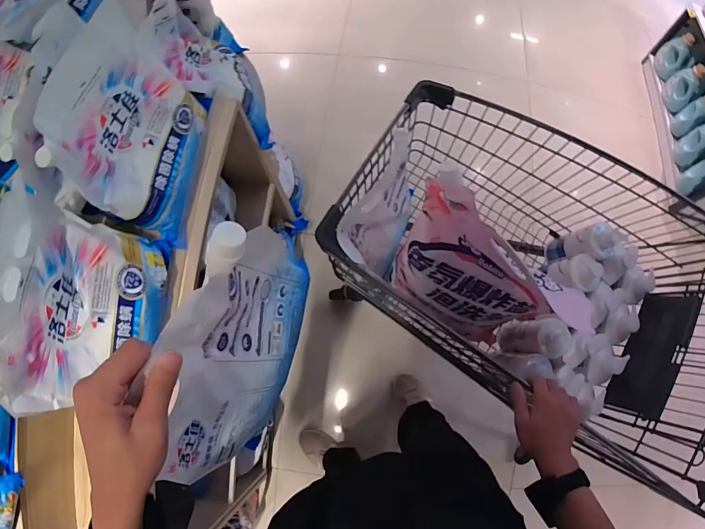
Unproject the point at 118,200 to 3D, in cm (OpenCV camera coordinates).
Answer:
(-31.4, -9.2, 51.4)

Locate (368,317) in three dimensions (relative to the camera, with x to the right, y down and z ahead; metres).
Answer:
(0.050, 0.167, 1.362)

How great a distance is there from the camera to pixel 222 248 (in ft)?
0.916

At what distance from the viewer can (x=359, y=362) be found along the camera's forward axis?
1.375 m

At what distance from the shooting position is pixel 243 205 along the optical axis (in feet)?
3.375

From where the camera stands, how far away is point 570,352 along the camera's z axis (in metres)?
0.731

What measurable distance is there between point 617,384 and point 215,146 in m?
0.883

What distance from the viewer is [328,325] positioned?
1374 mm

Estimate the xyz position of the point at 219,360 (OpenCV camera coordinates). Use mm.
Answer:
(-114, 80, 348)

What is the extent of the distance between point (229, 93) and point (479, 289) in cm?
56.2

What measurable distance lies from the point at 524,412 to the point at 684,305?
48.1 centimetres

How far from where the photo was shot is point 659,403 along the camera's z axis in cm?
59.0

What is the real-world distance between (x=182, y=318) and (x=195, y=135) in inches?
17.56

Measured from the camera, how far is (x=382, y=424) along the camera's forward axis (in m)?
1.265

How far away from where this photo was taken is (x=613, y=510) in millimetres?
1268

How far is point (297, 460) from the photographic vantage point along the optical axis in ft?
4.167

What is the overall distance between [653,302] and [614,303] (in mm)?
127

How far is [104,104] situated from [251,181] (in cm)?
54.8
